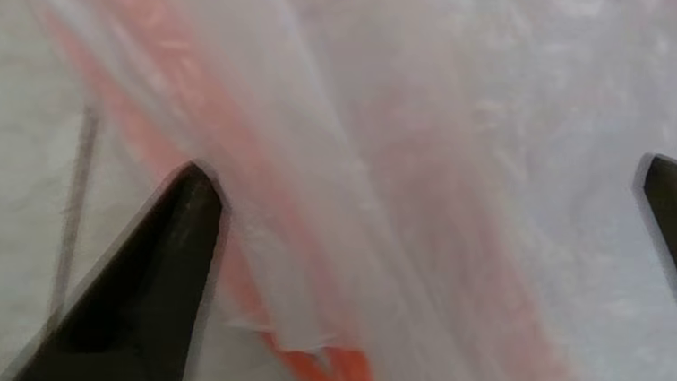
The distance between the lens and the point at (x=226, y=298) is 152 millimeters.
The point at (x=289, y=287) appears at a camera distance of 148 millimeters.
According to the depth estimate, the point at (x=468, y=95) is 138 millimeters from the camera.
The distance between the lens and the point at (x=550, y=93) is 138 millimeters.
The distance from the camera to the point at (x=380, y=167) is 143 millimeters.
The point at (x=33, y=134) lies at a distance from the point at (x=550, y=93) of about 123 millimeters.
